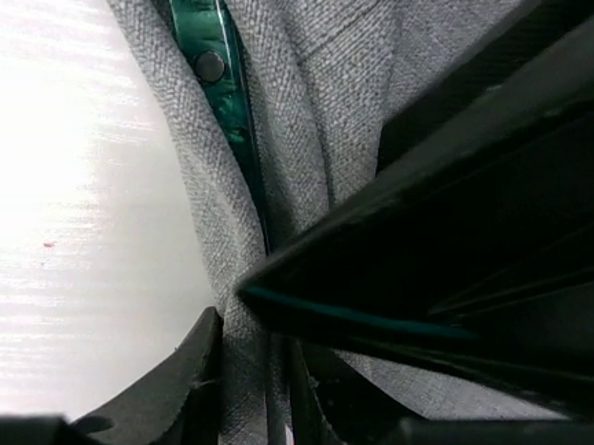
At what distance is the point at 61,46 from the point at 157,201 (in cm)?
4.2

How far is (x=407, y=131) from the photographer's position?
0.128 m

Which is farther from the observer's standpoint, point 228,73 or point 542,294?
point 228,73

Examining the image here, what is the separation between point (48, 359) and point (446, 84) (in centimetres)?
12.2

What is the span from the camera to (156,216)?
13.6 cm

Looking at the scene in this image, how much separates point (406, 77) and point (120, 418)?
102 millimetres

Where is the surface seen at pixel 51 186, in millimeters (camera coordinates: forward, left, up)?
(128, 60, 9)

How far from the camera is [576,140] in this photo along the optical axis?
2.72 inches

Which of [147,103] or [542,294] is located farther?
[147,103]

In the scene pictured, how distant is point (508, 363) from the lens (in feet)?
0.292

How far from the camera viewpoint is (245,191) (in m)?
0.126

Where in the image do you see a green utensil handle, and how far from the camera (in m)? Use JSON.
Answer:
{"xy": [211, 54], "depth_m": 0.124}

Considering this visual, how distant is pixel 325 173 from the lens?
0.130 meters

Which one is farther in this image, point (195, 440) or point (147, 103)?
point (147, 103)

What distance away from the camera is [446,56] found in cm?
13.9

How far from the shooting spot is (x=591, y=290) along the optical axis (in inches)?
3.16

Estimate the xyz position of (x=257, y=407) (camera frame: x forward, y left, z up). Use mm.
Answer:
(132, 10, -46)

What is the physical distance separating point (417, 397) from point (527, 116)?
0.410 feet
